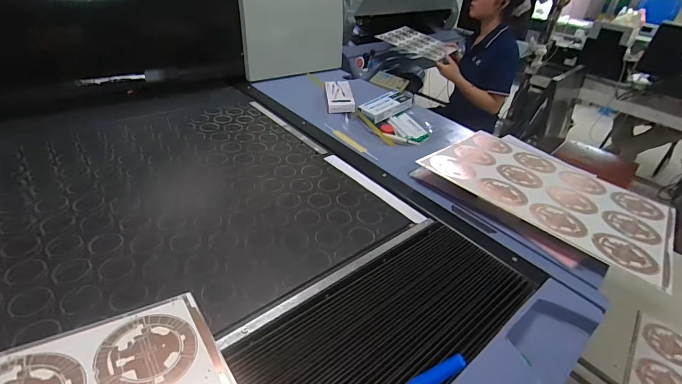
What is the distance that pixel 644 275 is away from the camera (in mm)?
495

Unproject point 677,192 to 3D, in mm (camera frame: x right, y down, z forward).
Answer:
(1958, 4, 2037)

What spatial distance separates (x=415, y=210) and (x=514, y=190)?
0.641ft

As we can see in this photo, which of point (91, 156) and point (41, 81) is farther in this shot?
point (41, 81)

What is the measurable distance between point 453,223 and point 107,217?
22.02 inches

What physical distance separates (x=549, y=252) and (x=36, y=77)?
52.78 inches

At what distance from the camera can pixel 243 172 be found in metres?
0.663

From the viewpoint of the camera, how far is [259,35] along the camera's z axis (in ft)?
3.312

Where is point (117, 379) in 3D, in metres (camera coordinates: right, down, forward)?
(-0.213, 0.178, 0.332)

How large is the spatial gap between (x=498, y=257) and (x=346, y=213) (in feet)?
0.820

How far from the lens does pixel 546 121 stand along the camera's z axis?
1.936 metres

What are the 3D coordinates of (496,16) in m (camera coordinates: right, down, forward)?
(0.670, -0.753, 1.505)

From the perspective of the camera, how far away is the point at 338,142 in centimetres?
78.8

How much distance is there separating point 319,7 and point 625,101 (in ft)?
6.652

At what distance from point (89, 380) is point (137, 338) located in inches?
2.10

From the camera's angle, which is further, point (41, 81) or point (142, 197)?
point (41, 81)

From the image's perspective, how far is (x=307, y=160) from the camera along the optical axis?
28.43 inches

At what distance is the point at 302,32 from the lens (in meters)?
1.082

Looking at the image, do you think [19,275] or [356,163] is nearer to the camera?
[19,275]

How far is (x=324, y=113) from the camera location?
93.7 centimetres

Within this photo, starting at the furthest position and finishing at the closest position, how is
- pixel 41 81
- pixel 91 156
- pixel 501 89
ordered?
pixel 501 89 > pixel 41 81 > pixel 91 156

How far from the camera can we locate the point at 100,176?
0.623 metres

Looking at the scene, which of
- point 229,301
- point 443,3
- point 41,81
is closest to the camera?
point 229,301
